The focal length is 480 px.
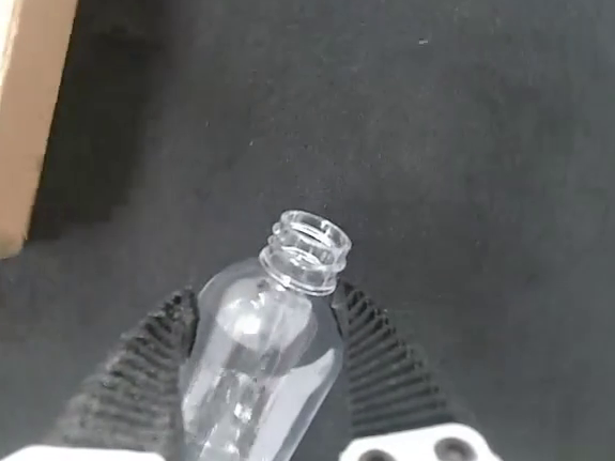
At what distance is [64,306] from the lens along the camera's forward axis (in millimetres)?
161

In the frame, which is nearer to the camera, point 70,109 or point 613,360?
point 70,109

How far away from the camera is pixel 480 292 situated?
195 millimetres

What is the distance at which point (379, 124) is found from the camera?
183 mm

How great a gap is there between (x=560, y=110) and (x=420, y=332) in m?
0.10

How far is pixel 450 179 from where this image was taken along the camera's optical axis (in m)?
0.19

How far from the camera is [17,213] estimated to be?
13.1cm

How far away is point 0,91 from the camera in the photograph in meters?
0.11

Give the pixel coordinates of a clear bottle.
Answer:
(261,348)

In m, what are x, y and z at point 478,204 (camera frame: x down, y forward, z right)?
(-0.010, 0.193, 0.067)

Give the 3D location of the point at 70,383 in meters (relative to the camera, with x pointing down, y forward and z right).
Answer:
(0.052, 0.162, -0.080)

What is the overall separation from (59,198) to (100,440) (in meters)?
0.10

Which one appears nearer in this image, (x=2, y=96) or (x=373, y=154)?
(x=2, y=96)

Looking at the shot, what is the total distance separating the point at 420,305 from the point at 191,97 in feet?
0.38

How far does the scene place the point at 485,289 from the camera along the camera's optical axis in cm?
19.5

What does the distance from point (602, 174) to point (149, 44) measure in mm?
183

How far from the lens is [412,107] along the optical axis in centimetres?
18.6
